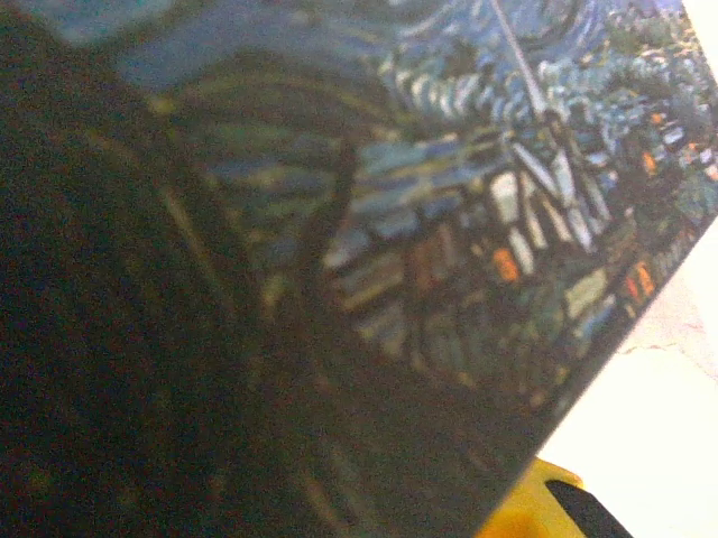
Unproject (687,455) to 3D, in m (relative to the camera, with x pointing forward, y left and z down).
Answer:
(0.198, -0.152, 0.084)

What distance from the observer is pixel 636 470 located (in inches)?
6.90

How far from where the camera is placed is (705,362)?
0.227 m

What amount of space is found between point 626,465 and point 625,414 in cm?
2.0

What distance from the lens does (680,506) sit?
7.35 inches

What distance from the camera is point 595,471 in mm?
161

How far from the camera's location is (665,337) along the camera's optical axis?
8.29 inches

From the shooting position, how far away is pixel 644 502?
0.174 metres

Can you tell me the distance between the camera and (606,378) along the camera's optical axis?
0.582 feet

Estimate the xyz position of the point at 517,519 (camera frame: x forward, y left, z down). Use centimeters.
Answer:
(5.8, -2.2, 3.3)

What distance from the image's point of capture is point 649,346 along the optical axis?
7.89 inches

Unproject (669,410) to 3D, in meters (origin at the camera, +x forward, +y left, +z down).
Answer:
(0.198, -0.144, 0.064)

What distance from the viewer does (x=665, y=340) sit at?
210 mm
